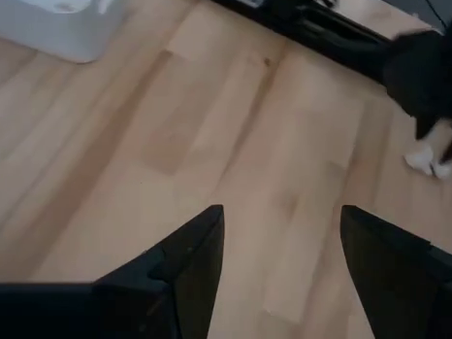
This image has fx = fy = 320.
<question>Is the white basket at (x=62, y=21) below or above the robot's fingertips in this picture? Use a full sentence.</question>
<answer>In the picture, the white basket at (x=62, y=21) is above the robot's fingertips.</answer>
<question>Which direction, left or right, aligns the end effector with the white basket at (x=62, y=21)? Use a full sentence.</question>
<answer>In the photo, the white basket at (x=62, y=21) is found to the left of the gripper.</answer>
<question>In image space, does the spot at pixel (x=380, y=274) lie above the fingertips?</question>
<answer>No.</answer>
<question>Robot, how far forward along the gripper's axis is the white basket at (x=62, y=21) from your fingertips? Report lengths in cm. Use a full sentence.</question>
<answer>The white basket at (x=62, y=21) lies ahead of the gripper tips, along the gripper axis, by 23.4cm.</answer>
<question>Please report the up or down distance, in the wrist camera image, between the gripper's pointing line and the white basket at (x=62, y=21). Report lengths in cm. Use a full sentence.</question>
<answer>Aligning the fingers with the white basket at (x=62, y=21), as seen in the wrist camera, takes a vertical move of 8.5cm up.</answer>
